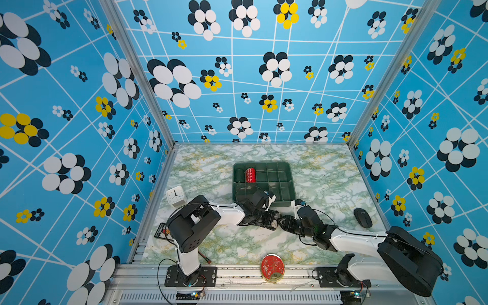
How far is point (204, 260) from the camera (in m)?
0.789
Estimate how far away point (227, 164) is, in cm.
111.9
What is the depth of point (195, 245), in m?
0.490
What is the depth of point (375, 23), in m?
0.759
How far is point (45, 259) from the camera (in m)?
0.516
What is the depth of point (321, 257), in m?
0.800
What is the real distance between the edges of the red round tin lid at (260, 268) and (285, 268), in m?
0.097
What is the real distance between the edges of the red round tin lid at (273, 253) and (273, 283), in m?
0.101
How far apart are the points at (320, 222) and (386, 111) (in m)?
0.691
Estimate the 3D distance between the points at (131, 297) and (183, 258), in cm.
38.3
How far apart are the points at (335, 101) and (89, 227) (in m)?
1.234
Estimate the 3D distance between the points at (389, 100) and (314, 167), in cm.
49.3
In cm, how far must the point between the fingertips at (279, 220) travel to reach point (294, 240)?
10.6
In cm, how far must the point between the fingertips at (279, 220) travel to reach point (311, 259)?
20.3
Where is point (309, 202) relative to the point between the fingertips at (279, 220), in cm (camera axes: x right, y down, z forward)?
17.1, -6.5, 9.2
